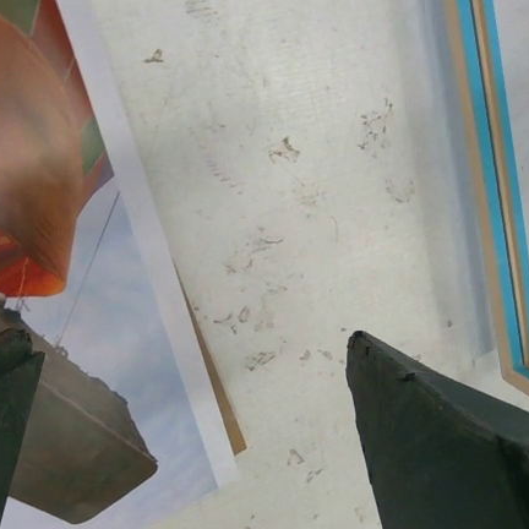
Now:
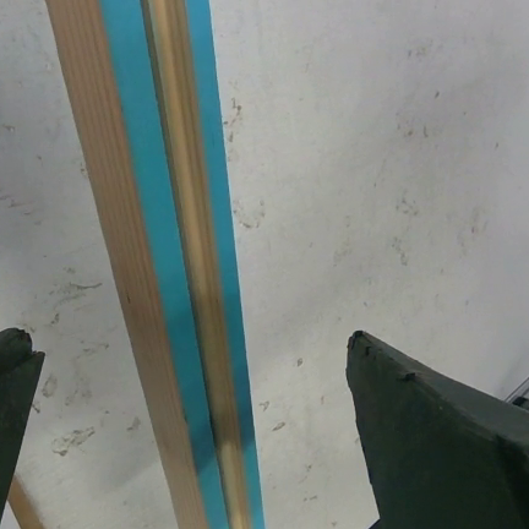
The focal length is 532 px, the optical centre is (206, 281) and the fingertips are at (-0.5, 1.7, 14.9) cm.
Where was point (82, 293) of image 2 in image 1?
[269, 246]
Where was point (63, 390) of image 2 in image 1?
[253, 318]
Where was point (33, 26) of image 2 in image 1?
[239, 56]
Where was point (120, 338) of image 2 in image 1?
[296, 284]
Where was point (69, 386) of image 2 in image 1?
[257, 316]
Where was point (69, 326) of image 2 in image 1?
[258, 270]
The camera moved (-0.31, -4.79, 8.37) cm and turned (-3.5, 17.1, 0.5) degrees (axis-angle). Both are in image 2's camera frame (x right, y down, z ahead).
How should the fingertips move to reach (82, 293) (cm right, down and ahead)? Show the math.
Same point in image 1: (269, 246)
Lens distortion: small
With the camera's turn undone = (269, 246) rotated by (3.5, -17.1, -0.5) degrees = (108, 213)
Parallax in y = 213 - 293 = -80 px
Pixels from centre = 213 - 281 = -68 px
Depth = (focal length * move down - pixels from centre * move ahead) / parallax = (532 * (-4.79) - (-68) * 8.37) / (-80) = (-2548.28 - (-569.16)) / (-80) = -1979.12 / (-80) = 24.7 cm
Right of the camera = (x - centre x) * depth / focal length = (82 - 206) * 24.7 / 532 = -5.8 cm
Down from the camera = (y - centre y) * depth / focal length = (293 - 281) * 24.7 / 532 = 0.6 cm
From the fingertips = (right, down, depth) - fingertips = (-5.8, 0.6, 24.7) - (-0.5, 1.7, 14.9) = (-5.3, -1.1, 9.8) cm
Would the fingertips close on that exact spot? no
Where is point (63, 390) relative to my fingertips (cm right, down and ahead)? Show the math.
Same point in image 1: (253, 318)
Lens distortion: small
With the camera's turn undone = (253, 318) rotated by (3.5, -17.1, -0.5) degrees = (93, 286)
Parallax in y = 286 - 390 = -104 px
Pixels from centre = 286 - 281 = 5 px
Depth = (focal length * move down - pixels from centre * move ahead) / parallax = (532 * (-4.79) - 5 * 8.37) / (-104) = (-2548.28 - 41.85) / (-104) = -2590.13 / (-104) = 24.9 cm
Right of the camera = (x - centre x) * depth / focal length = (63 - 206) * 24.9 / 532 = -6.7 cm
Down from the camera = (y - centre y) * depth / focal length = (390 - 281) * 24.9 / 532 = 5.1 cm
From the fingertips = (right, down, depth) - fingertips = (-6.7, 5.1, 24.9) - (-0.5, 1.7, 14.9) = (-6.2, 3.4, 10.0) cm
Would the fingertips close on that exact spot? no
